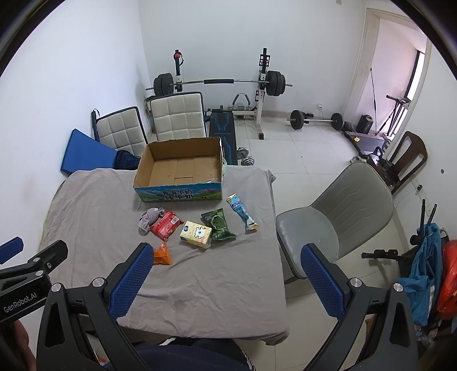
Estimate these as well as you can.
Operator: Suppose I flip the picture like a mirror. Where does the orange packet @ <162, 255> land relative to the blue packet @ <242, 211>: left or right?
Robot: right
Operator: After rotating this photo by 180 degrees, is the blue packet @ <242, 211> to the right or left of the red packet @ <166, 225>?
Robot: left
